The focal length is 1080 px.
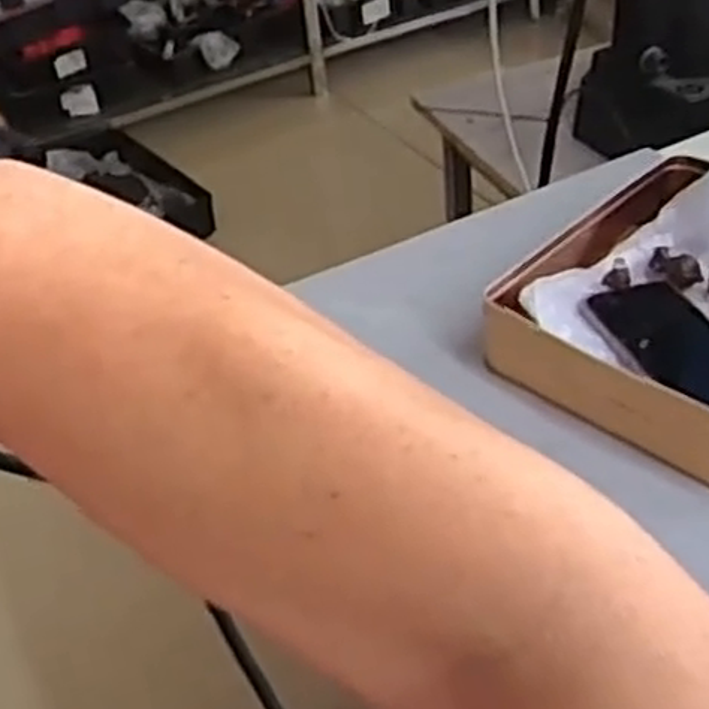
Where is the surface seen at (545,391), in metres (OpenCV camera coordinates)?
(0.132, 0.025, 0.744)

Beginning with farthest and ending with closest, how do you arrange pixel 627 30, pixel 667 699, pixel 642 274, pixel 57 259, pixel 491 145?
1. pixel 491 145
2. pixel 627 30
3. pixel 642 274
4. pixel 57 259
5. pixel 667 699

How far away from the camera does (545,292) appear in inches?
31.56

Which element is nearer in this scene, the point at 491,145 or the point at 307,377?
the point at 307,377

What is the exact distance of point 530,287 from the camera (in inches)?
31.34

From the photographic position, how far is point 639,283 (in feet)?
2.722

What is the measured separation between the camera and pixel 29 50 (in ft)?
8.093

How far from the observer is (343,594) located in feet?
0.762

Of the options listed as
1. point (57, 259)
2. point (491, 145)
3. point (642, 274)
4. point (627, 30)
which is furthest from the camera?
point (491, 145)

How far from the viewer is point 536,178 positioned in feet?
3.917

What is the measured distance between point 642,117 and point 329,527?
110.6 cm

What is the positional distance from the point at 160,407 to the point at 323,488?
1.51 inches

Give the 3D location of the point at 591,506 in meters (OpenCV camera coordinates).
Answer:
(0.052, 0.033, 0.237)

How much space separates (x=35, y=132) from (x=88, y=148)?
127mm

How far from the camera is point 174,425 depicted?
9.00 inches

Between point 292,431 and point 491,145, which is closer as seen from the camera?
point 292,431

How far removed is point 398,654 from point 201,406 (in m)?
0.070

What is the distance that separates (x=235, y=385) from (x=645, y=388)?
0.496m

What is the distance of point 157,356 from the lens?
9.00 inches

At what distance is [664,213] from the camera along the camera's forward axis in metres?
0.865

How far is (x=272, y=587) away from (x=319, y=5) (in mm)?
2741

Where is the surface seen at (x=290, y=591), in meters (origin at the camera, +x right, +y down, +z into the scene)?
(-0.014, 0.051, 0.237)
